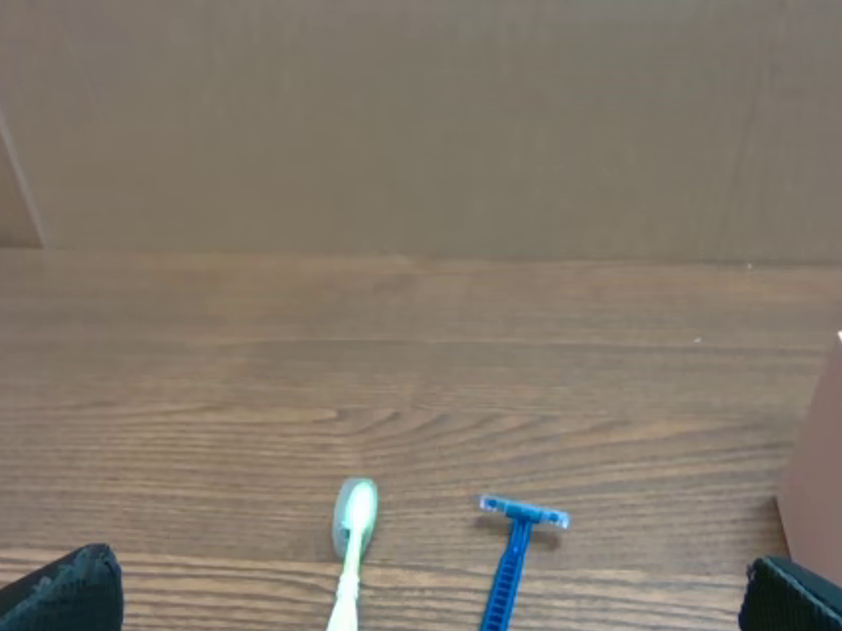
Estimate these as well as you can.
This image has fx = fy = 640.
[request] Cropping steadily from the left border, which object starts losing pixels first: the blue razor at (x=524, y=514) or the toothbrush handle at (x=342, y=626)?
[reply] The toothbrush handle.
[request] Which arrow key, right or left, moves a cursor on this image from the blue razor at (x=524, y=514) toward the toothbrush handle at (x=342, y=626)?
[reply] Left.
